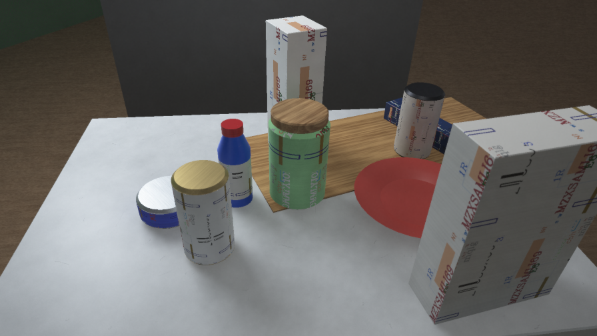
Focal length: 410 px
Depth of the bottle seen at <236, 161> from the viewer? Around 56.7 cm.
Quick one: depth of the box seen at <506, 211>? The depth is 37.6 cm.
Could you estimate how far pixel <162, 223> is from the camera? 56.2 cm, roughly.
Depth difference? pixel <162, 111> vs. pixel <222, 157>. My estimate is 54.9 cm.
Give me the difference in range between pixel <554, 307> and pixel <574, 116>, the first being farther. Pixel <554, 307> is farther by 9.2 cm.
